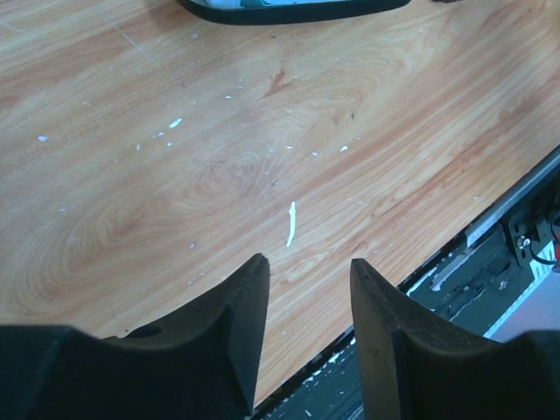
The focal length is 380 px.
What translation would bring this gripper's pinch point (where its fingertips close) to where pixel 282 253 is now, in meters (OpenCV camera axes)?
(-0.009, 0.012, 0.135)

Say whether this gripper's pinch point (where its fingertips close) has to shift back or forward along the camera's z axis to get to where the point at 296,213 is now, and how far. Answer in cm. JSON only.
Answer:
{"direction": "forward", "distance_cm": 13.5}

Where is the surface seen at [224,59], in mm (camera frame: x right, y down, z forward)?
(-35, -97, 245)

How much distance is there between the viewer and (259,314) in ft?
0.418

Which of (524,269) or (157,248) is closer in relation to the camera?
(157,248)

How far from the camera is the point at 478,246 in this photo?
378mm

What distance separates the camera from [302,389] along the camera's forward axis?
0.311 meters

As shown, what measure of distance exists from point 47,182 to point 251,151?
0.395 feet

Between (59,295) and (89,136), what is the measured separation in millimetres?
94

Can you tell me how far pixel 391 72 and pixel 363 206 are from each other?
0.110 metres

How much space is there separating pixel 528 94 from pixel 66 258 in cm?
43.3

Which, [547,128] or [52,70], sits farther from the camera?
[547,128]

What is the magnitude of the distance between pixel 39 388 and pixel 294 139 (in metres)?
0.252

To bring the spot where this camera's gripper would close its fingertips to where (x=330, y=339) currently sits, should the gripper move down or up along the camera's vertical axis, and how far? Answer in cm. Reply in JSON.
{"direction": "down", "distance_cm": 8.9}

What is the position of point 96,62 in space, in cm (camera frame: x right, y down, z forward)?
(-10.2, -8.2, 21.8)

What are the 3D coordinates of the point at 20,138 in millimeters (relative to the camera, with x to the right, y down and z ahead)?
(-137, -38, 210)

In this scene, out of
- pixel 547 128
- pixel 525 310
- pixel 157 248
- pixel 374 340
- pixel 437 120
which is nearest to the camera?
pixel 374 340

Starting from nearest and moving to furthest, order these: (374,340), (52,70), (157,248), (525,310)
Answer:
1. (374,340)
2. (52,70)
3. (157,248)
4. (525,310)

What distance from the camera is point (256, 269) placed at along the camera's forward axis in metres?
0.125

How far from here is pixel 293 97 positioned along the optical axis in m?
0.269

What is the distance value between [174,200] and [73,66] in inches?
3.59

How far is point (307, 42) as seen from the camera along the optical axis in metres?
0.266

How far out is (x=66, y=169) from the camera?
0.221 meters

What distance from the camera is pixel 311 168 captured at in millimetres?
283

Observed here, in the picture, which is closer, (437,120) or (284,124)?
(284,124)

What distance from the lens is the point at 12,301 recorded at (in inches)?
8.67

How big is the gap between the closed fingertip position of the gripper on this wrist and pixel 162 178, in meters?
0.131
